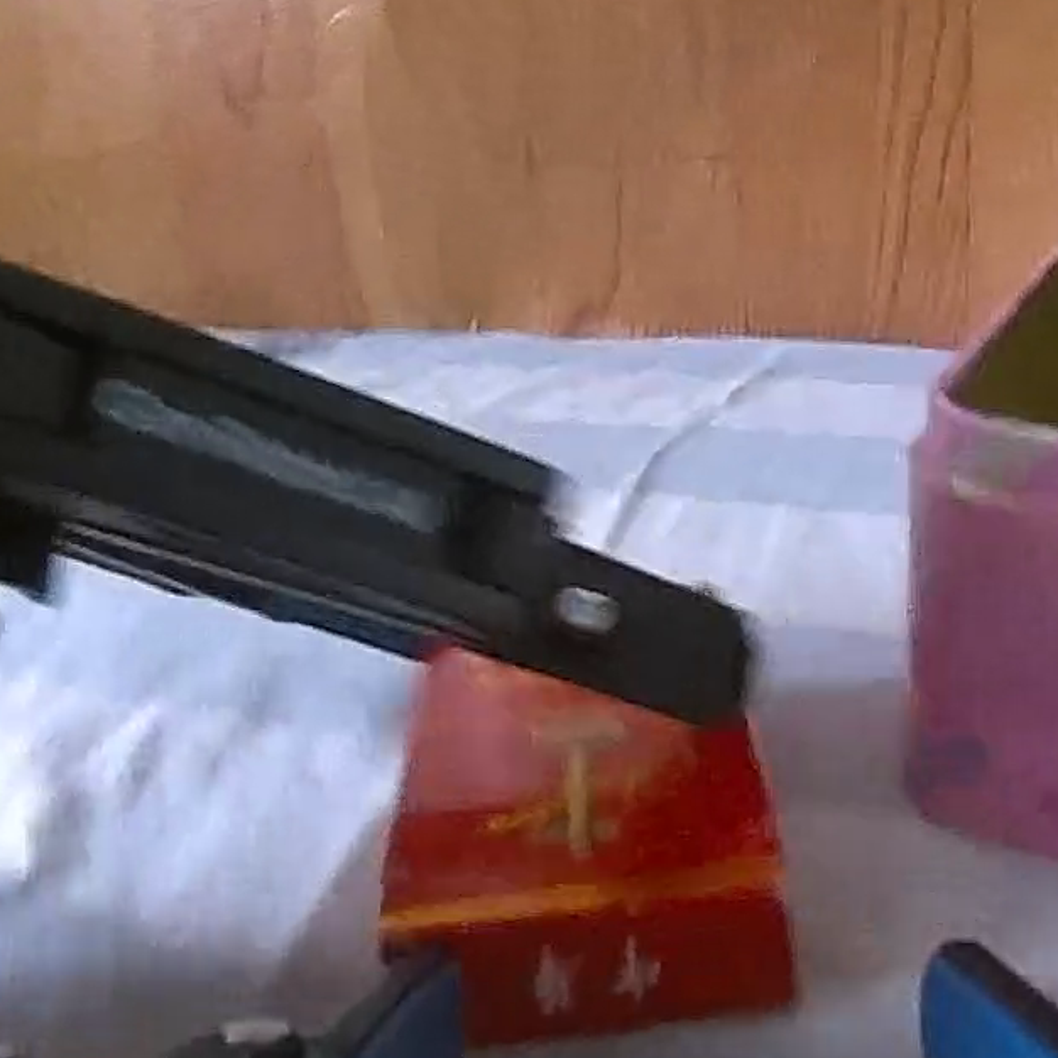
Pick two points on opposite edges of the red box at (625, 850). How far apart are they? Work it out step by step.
Actual span ≈ 5.5 cm
Edges: (384, 850), (781, 850)
Span in the image = 781 - 384 = 397 px
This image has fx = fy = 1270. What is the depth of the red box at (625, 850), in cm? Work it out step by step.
Distance from the camera = focal length × actual span / span in the image = 1270 × 5.5 / 397 = 17.6 cm
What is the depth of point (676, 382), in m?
0.429
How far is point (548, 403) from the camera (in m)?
0.413
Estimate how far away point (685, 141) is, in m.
0.457
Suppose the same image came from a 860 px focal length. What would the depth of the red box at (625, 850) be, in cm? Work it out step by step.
Distance from the camera = focal length × actual span / span in the image = 860 × 5.5 / 397 = 11.9 cm
